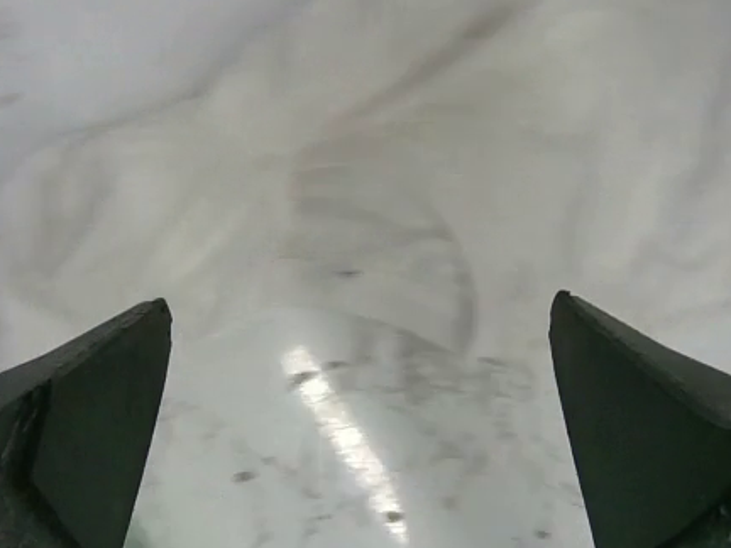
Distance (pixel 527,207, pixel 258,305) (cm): 15.9
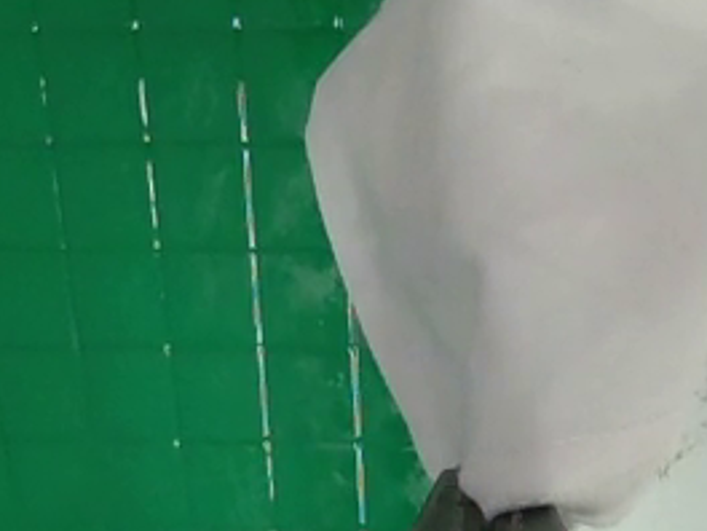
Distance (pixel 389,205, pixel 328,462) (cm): 14.0
